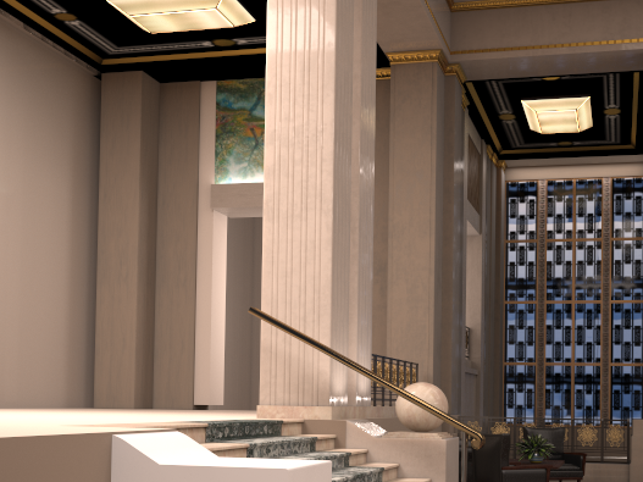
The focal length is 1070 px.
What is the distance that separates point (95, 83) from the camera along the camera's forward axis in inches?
707

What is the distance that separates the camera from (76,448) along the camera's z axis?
498 centimetres

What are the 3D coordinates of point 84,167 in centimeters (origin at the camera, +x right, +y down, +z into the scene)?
(-378, -115, 1746)

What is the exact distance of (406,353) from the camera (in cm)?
1571

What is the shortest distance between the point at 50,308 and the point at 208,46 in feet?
15.2

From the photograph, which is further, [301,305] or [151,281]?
[151,281]

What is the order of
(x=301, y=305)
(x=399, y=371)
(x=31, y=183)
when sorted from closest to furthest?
(x=301, y=305) < (x=399, y=371) < (x=31, y=183)

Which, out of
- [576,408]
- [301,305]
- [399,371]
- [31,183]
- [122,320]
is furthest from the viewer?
[576,408]

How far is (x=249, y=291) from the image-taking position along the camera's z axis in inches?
979

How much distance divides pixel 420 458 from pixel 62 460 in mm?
5373

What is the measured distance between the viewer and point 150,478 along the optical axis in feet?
17.2

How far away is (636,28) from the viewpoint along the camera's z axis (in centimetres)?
1608

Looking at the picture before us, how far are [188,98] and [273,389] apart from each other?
8851 millimetres

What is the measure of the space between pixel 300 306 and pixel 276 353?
19.8 inches

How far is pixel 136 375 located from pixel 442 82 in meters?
6.56

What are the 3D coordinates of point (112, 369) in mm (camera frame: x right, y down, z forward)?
(-3306, 2029, 16953)

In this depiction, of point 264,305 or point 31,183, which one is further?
point 31,183

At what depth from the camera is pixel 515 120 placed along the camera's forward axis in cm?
2062

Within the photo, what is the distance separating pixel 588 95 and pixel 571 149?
3.92m

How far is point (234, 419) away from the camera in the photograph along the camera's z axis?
955 centimetres

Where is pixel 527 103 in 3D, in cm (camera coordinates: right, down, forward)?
(361, -239, 1917)

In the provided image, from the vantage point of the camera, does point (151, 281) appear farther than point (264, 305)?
Yes

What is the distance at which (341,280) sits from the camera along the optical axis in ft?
34.6
